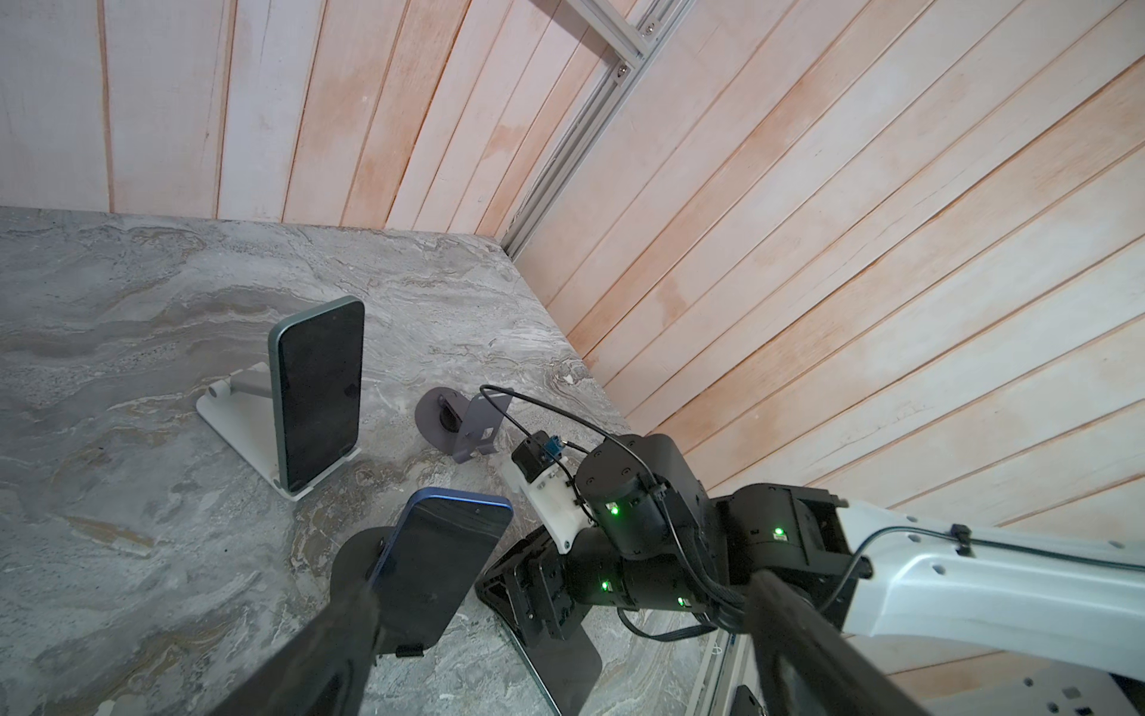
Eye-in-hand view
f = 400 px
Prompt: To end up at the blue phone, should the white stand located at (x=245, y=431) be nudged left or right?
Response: right

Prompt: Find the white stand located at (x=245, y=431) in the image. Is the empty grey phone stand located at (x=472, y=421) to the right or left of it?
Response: right

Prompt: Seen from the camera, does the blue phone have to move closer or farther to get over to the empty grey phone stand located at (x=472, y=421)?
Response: farther

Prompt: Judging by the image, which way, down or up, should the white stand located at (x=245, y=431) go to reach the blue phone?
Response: down

